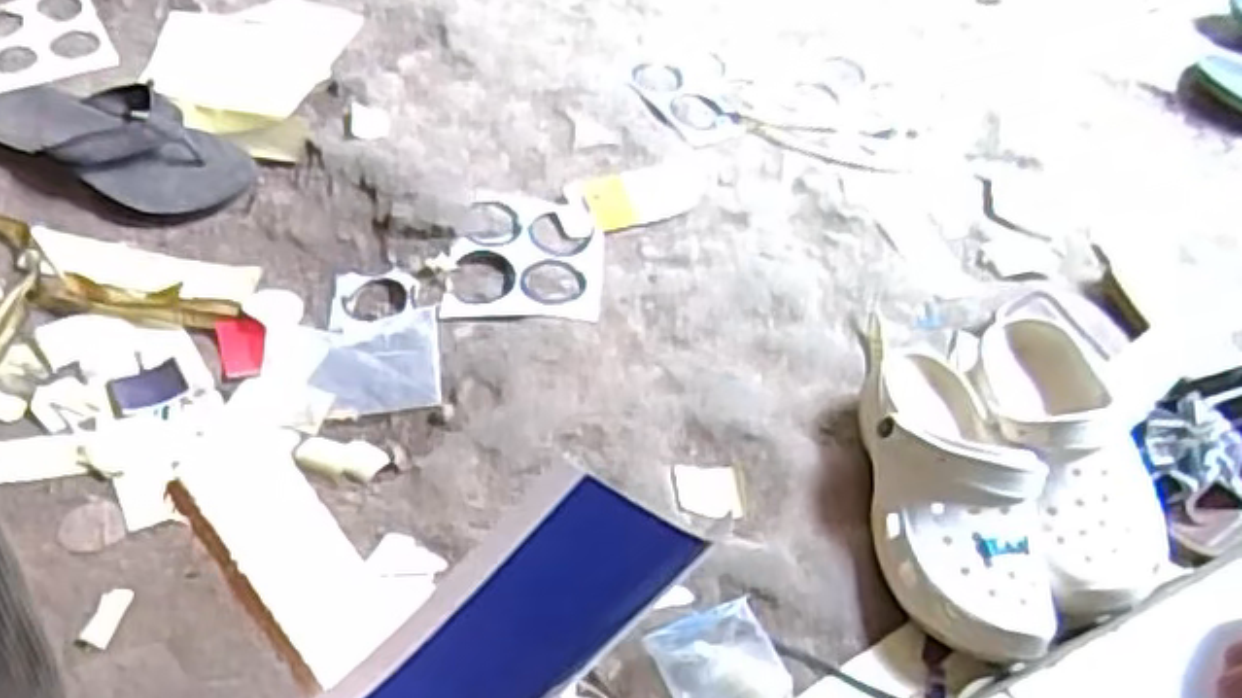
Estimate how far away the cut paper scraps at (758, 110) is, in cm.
112.0
